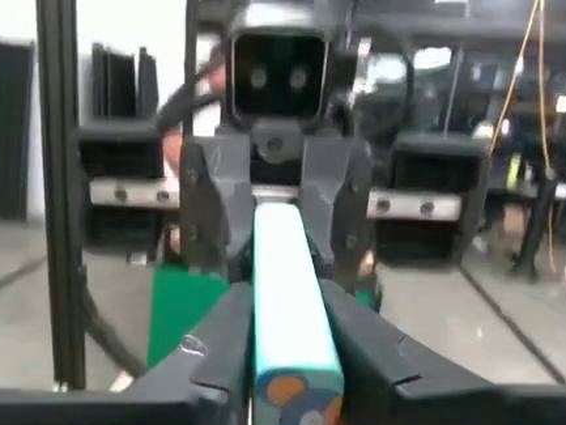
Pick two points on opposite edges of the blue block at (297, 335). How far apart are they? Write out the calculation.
Real size ≈ 1.4 cm
Edge pixels: (255, 335), (331, 336)
Size in pixels = sqrt((331 - 255)^2 + (336 - 335)^2) = 76 px
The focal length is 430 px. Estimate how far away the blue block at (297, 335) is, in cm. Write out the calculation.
Distance = focal length * real size / size in pixels = 430 * 1.4 / 76 = 7.9 cm
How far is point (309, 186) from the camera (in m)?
0.17
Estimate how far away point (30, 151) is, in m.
4.10
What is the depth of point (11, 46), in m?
3.82
